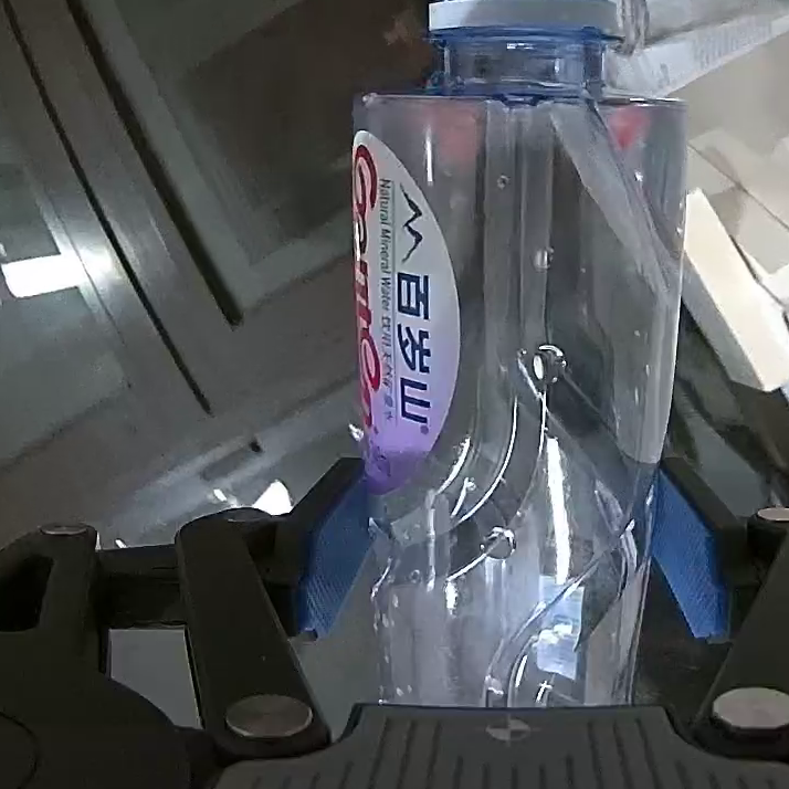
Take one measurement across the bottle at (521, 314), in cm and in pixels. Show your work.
Physical size ~ 5.1 cm
Edges: (356, 308), (676, 321)
Apparent size = sqrt((676 - 356)**2 + (321 - 308)**2) = 320 px
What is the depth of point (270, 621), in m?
0.081
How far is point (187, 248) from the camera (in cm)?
85.3
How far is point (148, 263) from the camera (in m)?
0.852
